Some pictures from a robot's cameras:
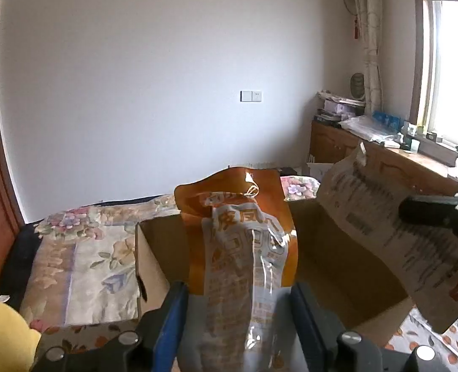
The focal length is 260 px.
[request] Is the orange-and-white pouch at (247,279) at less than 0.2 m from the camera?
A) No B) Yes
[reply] B
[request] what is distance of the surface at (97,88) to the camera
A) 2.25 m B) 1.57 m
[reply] B
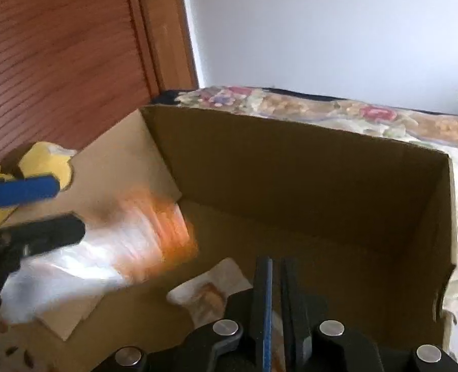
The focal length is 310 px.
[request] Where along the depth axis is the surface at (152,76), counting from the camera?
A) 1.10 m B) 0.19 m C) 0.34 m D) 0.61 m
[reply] A
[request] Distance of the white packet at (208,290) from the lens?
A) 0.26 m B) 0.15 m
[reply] A
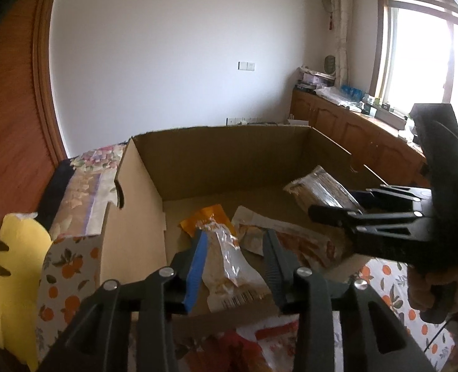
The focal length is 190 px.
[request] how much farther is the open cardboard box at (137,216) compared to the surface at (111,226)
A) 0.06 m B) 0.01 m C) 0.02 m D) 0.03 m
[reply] A
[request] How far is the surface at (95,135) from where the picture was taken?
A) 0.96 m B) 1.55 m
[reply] B
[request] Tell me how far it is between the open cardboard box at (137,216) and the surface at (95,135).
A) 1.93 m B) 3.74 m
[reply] A
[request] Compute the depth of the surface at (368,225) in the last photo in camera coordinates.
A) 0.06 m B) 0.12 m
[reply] B
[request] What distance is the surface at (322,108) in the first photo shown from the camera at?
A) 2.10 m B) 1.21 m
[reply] A
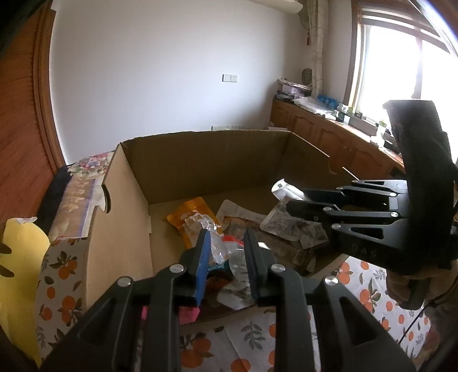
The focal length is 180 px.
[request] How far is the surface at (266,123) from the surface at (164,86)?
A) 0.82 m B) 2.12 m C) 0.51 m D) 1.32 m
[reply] D
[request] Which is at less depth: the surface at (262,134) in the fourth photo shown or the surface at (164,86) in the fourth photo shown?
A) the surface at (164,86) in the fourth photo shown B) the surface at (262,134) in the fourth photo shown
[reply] B
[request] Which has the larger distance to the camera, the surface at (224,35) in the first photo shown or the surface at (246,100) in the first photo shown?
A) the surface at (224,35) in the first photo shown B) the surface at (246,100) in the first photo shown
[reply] B
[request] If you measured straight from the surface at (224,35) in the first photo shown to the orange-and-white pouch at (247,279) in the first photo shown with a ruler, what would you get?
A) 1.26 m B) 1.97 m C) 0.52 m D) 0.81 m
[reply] B
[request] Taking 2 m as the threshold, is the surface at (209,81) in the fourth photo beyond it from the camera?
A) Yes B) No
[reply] B
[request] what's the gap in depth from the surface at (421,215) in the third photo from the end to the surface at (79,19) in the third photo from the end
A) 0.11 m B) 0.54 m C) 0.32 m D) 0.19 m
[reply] B
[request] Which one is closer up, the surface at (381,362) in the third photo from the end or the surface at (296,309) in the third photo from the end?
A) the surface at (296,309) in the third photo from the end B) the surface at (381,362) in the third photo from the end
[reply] B
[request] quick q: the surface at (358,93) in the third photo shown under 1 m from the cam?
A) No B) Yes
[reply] A
